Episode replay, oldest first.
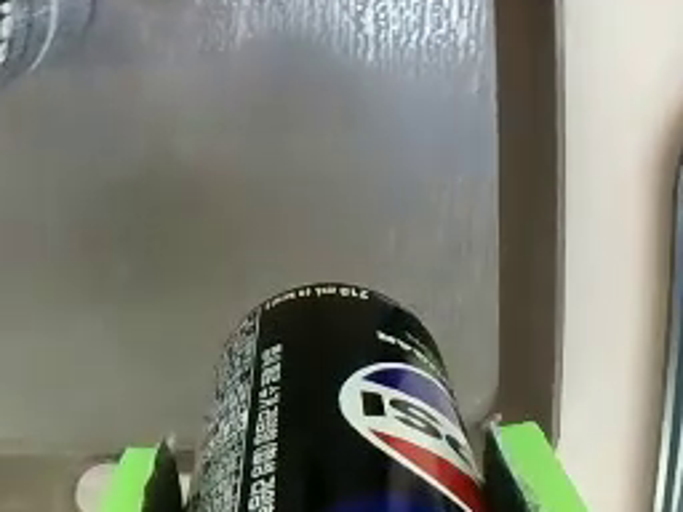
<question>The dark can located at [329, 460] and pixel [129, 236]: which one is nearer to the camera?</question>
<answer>The dark can located at [329, 460].</answer>
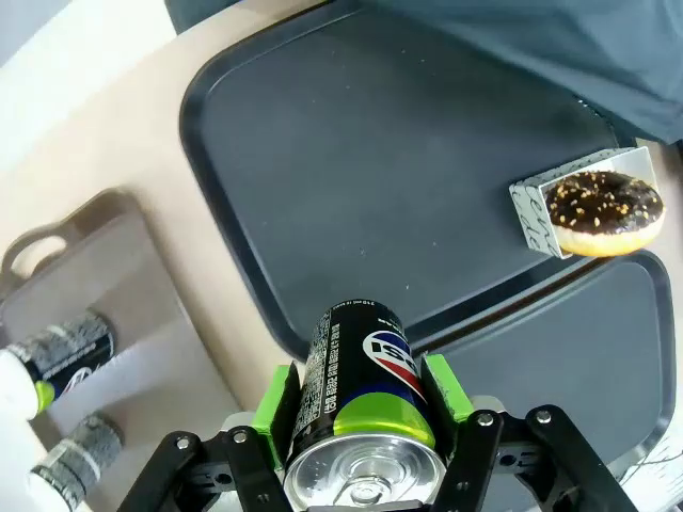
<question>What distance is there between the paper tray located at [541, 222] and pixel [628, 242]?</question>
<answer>6.8 centimetres.</answer>
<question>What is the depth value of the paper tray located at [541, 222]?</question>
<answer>24.3 centimetres.</answer>
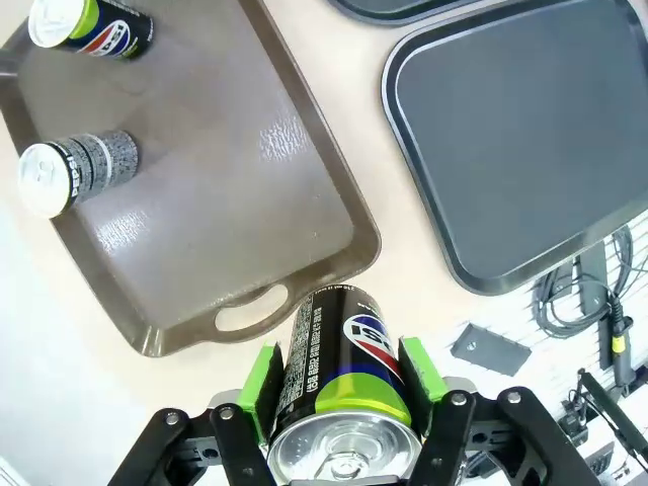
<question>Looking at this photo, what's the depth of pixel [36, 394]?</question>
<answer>42.3 centimetres.</answer>
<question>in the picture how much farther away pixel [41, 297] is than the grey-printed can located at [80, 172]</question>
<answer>15.3 centimetres.</answer>
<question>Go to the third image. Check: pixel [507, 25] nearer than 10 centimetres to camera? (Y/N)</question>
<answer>N.</answer>
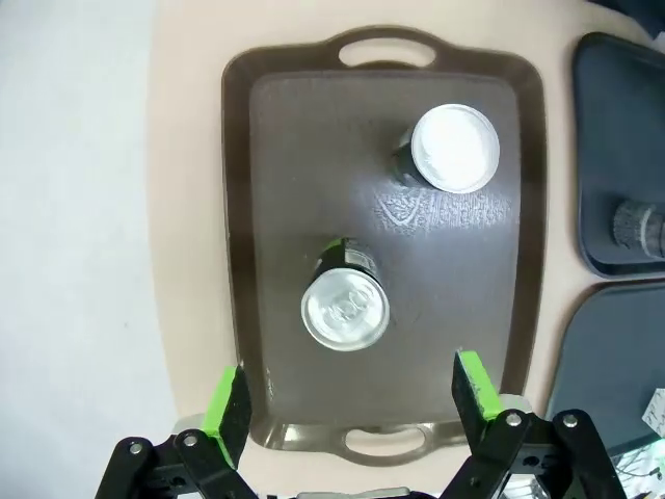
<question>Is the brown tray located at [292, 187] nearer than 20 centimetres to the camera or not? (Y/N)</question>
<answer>N.</answer>
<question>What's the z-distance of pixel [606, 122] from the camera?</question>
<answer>30.0 centimetres.</answer>
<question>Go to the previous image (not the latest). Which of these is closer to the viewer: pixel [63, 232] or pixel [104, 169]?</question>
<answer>Pixel [104, 169].</answer>
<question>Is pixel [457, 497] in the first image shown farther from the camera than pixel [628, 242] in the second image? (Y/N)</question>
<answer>N.</answer>
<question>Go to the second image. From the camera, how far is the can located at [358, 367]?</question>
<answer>12.6 centimetres.</answer>
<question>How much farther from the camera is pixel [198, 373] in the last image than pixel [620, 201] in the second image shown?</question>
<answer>18.0 centimetres.</answer>
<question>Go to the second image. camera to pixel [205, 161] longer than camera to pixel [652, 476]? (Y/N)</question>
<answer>N.</answer>
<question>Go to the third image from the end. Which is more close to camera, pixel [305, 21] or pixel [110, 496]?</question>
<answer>Pixel [305, 21].</answer>
